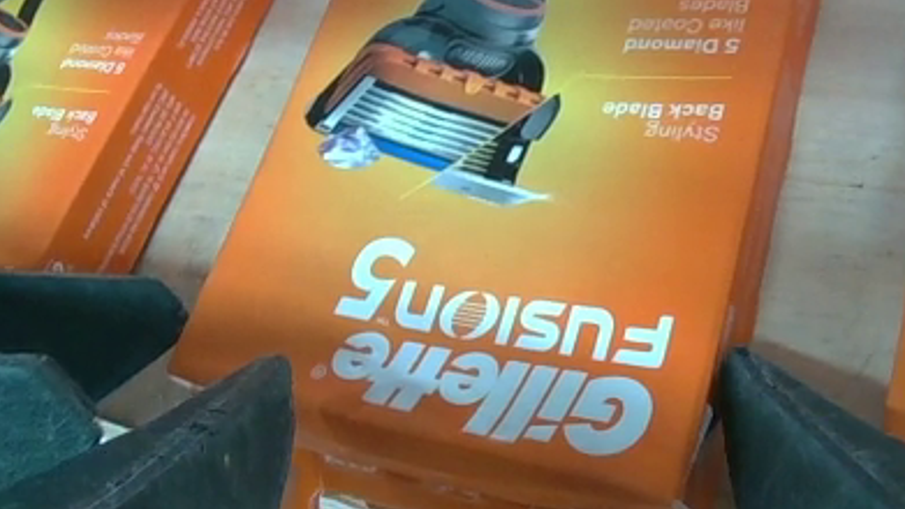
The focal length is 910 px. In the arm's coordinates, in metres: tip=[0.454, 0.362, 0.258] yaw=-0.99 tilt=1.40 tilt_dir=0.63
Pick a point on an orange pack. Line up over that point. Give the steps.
Orange pack: at (496, 244)
Where the gripper would land: (506, 376)
Offset right in the picture: about 0.002 m
Offset up in the picture: about 0.021 m
Picture right, in the arm's axes = (cos(yaw), sin(yaw)) = (cos(-0.99), sin(-0.99)) = (0.549, -0.836)
Picture up, in the arm's axes = (-sin(yaw), cos(yaw)) = (0.836, 0.549)
Move = offset right * picture right + offset up * picture up = 0.002 * (0.549, -0.836) + 0.021 * (0.836, 0.549) = (0.019, 0.010) m
Target = tip + move = (0.454, 0.362) + (0.019, 0.010) = (0.473, 0.372) m
Distance to move = sqrt(0.019^2 + 0.010^2) = 0.021 m
Already lined up (within 0.02 m)? 0.021 >= 0.02, so no
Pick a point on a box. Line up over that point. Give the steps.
Box: at (21, 128)
Where the gripper would land: (506, 376)
Offset right in the picture: about -0.122 m
Offset up in the picture: about 0.079 m
Picture right, in the arm's axes = (cos(yaw), sin(yaw)) = (cos(-0.99), sin(-0.99)) = (0.549, -0.836)
Picture up, in the arm's axes = (-sin(yaw), cos(yaw)) = (0.836, 0.549)
Move = offset right * picture right + offset up * picture up = -0.122 * (0.549, -0.836) + 0.079 * (0.836, 0.549) = (-0.001, 0.145) m
Target = tip + move = (0.454, 0.362) + (-0.001, 0.145) = (0.453, 0.507) m
Distance to move = sqrt((-0.001)^2 + 0.145^2) = 0.145 m
Already lined up (within 0.02 m)? 0.145 >= 0.02, so no
